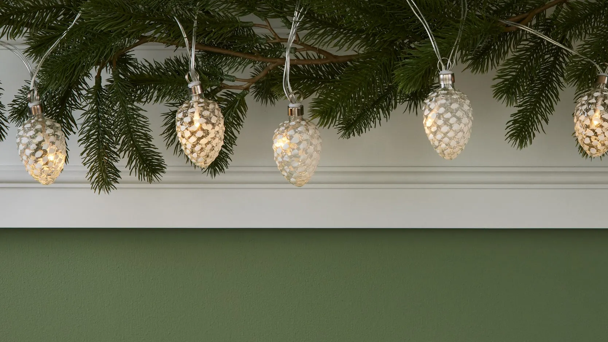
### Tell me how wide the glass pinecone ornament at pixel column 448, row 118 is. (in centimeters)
3.6

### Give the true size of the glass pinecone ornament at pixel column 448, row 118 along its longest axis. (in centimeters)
6.5

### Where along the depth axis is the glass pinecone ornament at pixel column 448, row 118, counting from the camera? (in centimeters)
77.1

